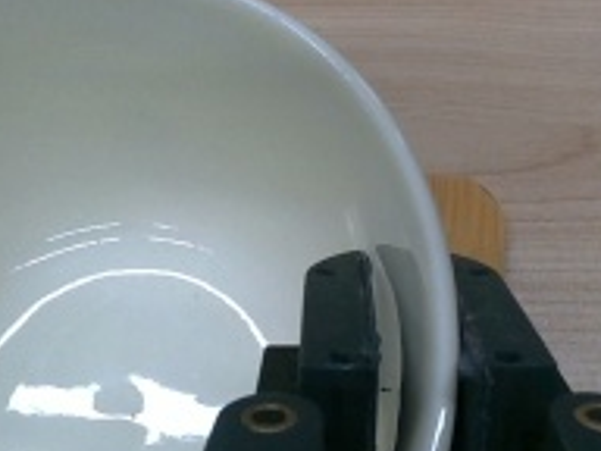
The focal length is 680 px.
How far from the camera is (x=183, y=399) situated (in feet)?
0.42

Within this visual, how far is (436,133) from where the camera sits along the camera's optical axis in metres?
0.17

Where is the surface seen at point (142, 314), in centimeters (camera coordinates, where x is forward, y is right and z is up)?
(13.7, -3.1, -1.8)

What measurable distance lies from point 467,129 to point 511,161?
14 mm

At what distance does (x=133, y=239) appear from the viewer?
13.9 centimetres

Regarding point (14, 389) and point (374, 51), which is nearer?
point (14, 389)

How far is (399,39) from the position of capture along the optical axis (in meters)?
0.19

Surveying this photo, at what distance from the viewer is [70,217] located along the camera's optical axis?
0.441ft

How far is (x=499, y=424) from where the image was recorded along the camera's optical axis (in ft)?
0.23

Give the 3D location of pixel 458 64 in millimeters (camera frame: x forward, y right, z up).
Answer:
(179, 42, 42)

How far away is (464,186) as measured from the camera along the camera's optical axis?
0.16 metres

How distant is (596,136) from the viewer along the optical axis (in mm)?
164

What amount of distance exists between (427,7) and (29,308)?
5.05 inches

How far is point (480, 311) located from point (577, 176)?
0.09 metres

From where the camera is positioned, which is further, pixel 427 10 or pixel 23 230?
pixel 427 10

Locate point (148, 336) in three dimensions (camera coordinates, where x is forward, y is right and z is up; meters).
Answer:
(0.135, -0.030, -0.022)

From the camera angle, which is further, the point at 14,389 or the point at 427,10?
the point at 427,10

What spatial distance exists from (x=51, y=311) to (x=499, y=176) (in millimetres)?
105

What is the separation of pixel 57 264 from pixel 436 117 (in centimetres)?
9.6

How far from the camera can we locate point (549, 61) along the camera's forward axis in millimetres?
177

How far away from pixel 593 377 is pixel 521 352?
0.08 metres
